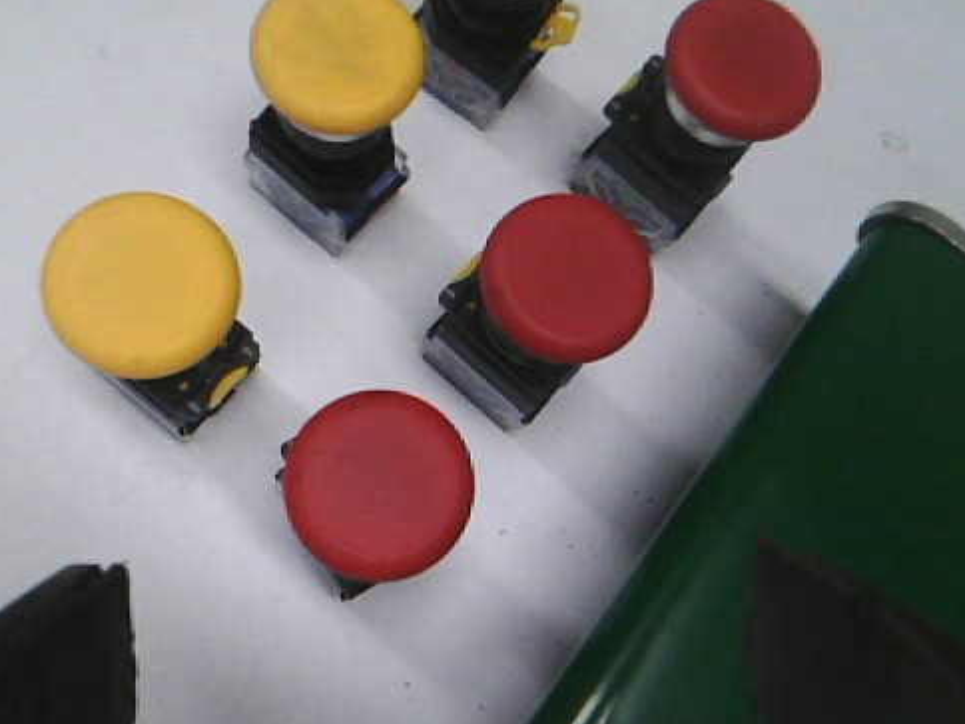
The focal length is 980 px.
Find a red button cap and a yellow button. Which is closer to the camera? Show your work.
Red button cap: pixel (742, 58), depth ≈ 22.9 cm
Yellow button: pixel (140, 268), depth ≈ 19.6 cm
Compare the depths: 19.6 < 22.9
Answer: yellow button
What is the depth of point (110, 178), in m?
0.275
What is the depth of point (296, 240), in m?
0.279
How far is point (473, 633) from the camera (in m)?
0.264
